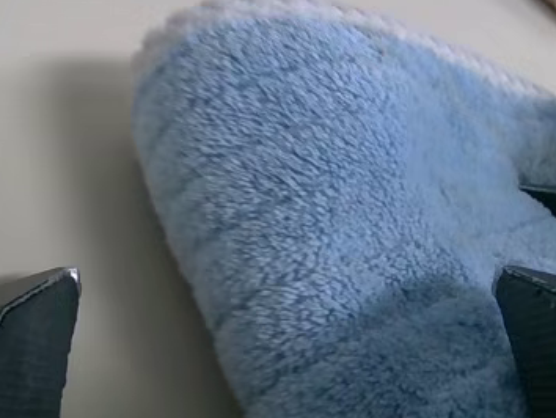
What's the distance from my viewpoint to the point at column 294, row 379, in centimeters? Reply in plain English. The depth of the point at column 294, row 379 is 8.8 centimeters.
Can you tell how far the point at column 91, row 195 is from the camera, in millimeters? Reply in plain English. The depth of the point at column 91, row 195 is 111 millimeters.
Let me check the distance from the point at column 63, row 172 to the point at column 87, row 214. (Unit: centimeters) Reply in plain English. A straight line from the point at column 63, row 172 to the point at column 87, row 214 would be 1.1 centimeters long.
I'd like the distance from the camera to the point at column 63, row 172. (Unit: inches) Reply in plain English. The point at column 63, row 172 has a depth from the camera of 4.4 inches.
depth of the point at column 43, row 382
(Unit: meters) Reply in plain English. The camera sees the point at column 43, row 382 at a depth of 0.079 meters.
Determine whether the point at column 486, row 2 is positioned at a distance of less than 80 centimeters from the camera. Yes.
